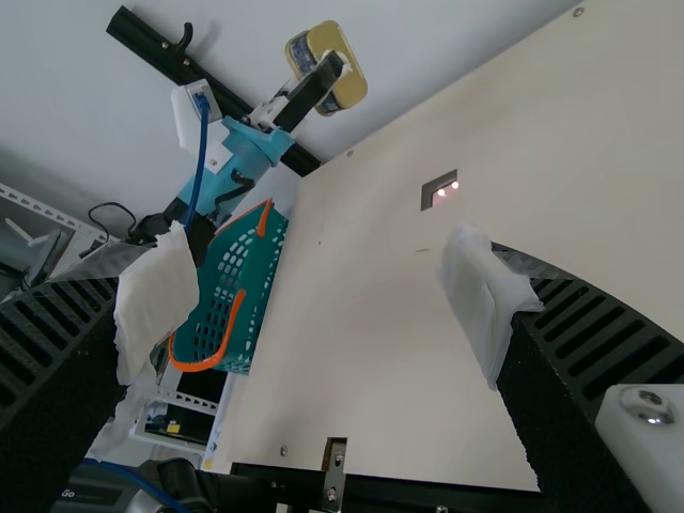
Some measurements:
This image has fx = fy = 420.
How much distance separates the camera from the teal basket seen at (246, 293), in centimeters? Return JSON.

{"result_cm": 79}

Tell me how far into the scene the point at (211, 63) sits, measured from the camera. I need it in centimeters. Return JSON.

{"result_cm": 80}

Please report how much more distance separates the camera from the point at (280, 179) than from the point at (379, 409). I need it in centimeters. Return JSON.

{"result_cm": 53}

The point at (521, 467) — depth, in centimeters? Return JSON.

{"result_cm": 36}

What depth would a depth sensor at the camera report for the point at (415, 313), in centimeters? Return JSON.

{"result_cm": 53}

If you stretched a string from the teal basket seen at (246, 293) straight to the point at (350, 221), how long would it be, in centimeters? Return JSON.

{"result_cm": 24}

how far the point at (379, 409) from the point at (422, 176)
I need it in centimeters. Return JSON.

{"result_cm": 35}

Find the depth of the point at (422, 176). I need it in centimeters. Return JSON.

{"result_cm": 65}

